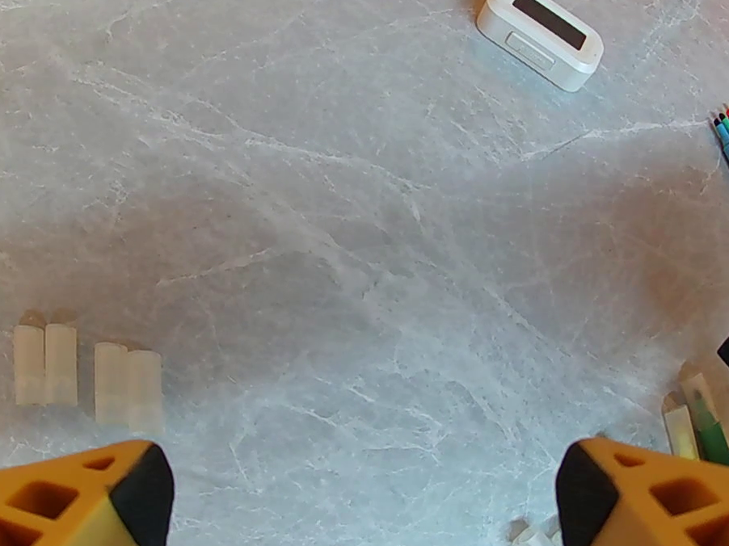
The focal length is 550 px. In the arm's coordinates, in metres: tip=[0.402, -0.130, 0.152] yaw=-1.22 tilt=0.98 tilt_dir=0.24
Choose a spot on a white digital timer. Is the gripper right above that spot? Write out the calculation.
White digital timer: pixel (520, 20)
Where the gripper would land: (271, 459)
Offset right in the picture ≈ 0.150 m
Offset up in the picture ≈ 0.261 m
Picture right, in the arm's axes = (cos(yaw), sin(yaw)) = (cos(-1.22), sin(-1.22)) = (0.344, -0.939)
Picture up, in the arm's axes = (-sin(yaw), cos(yaw)) = (0.939, 0.344)
Move = offset right × picture right + offset up × picture up = 0.150 × (0.344, -0.939) + 0.261 × (0.939, 0.344) = (0.297, -0.051) m
New position = tip + move = (0.402, -0.130) + (0.297, -0.051) = (0.699, -0.181) m
Distance to move = √(0.297² + (-0.051)²) = 0.301 m
Lined up (within 0.02 m)? 0.301 ≥ 0.02, so no
